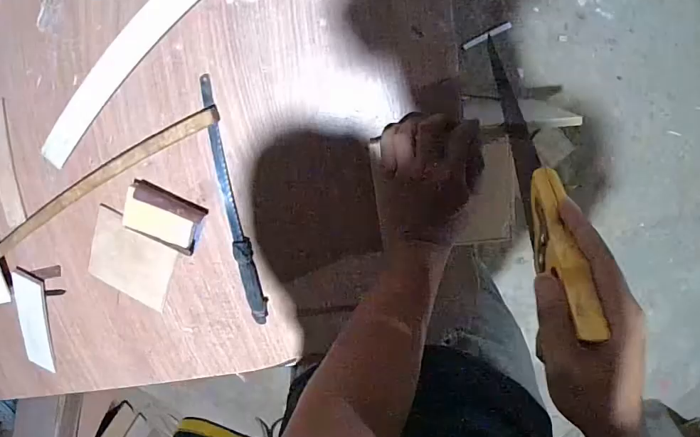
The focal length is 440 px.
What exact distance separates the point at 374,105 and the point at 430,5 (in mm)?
122

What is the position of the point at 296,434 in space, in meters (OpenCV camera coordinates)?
(-0.041, 0.139, 0.264)

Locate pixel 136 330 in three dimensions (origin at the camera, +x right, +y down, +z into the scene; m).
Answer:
(-0.336, 0.149, 0.599)

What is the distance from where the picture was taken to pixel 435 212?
16.67 inches

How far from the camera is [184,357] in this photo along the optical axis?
0.605m

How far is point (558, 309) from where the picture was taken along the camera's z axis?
23.9cm

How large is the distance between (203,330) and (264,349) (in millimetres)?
94

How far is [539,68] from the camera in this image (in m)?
1.090

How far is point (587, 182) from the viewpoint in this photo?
1.210m

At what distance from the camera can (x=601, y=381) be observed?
0.684ft

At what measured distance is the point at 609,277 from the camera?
232 millimetres

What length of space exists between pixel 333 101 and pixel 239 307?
0.287 m

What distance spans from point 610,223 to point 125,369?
1398mm

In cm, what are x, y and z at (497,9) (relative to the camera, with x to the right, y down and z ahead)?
(35.4, -58.7, 105.1)

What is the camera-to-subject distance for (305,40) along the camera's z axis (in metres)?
0.441

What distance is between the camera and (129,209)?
496mm
